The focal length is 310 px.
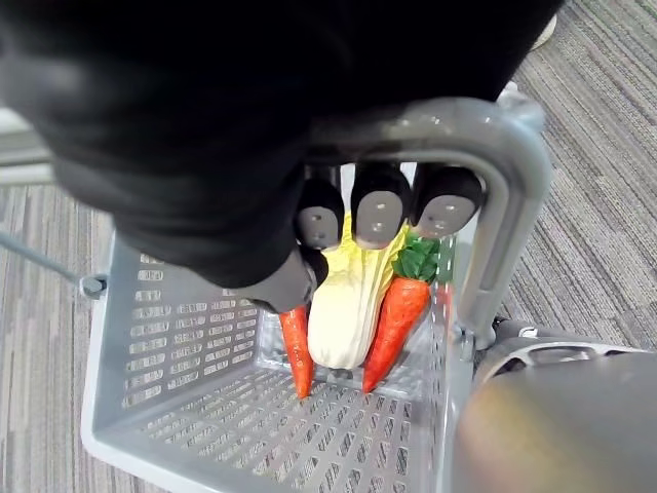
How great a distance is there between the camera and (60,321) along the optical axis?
81.9 centimetres

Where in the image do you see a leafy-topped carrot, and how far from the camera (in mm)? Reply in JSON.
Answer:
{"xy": [395, 319], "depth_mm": 341}

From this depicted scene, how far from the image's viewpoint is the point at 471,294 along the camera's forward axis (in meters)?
0.123

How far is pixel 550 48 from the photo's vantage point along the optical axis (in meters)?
0.587

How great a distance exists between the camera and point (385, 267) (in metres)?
0.343

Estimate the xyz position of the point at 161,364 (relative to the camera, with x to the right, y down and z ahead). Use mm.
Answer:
(-151, 100, 295)

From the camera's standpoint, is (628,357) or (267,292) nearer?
(267,292)

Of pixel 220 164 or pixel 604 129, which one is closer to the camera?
pixel 220 164

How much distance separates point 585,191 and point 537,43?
1.050ft

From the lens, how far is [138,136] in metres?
0.049

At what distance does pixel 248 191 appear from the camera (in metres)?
0.063

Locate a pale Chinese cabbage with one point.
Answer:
[345,307]

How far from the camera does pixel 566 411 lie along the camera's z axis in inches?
5.39

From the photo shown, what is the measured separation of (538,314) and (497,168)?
53.6 cm

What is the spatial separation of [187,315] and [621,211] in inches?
25.72

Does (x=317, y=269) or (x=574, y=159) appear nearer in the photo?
(x=317, y=269)

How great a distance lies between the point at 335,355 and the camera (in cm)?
33.1

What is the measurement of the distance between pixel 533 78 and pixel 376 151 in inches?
28.48

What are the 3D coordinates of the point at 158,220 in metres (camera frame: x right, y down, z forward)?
(-0.033, -0.008, 0.063)
